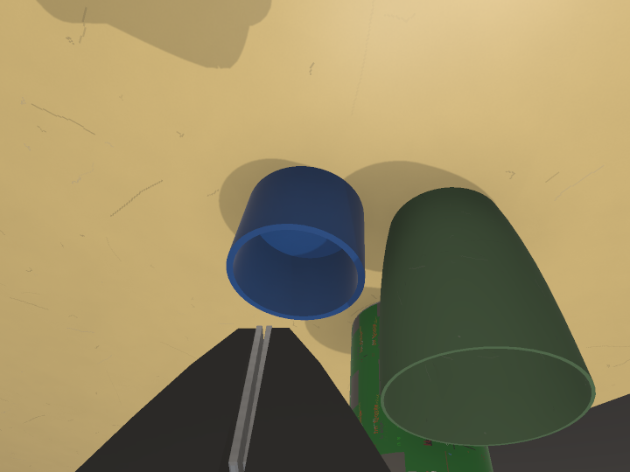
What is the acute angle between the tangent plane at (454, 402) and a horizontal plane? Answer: approx. 89°
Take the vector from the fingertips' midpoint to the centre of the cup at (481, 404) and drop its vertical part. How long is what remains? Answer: approx. 10.5cm
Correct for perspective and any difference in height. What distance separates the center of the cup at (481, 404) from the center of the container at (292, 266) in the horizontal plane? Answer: approx. 7.7cm
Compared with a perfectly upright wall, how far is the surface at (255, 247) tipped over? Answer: approx. 1°
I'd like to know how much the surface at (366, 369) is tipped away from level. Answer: approx. 90°
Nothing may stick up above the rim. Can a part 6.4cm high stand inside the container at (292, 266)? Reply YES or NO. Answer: NO
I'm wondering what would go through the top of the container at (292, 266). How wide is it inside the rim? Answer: approx. 5.9cm
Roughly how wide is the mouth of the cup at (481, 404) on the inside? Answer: approx. 7.2cm
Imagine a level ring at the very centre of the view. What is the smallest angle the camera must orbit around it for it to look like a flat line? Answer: approx. 48°
